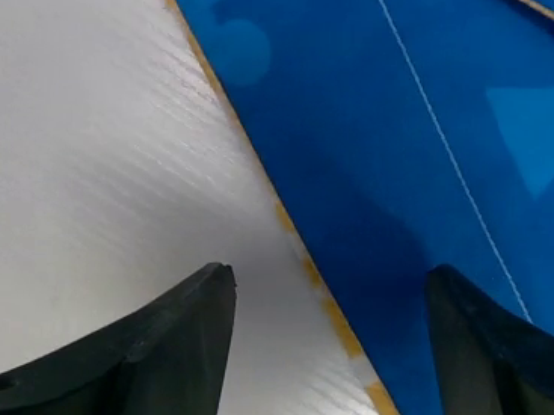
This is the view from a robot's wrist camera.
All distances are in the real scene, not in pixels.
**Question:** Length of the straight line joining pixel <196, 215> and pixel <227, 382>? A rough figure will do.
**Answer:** 46 mm

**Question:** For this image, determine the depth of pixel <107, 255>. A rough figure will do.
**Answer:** 159 mm

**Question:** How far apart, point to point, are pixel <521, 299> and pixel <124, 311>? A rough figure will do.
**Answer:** 104 mm

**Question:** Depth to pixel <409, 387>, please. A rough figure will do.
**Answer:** 156 mm

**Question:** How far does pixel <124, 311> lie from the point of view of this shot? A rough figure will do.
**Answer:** 161 mm

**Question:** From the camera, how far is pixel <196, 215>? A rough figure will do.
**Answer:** 157 mm

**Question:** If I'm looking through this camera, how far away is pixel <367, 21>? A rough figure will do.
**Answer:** 143 mm

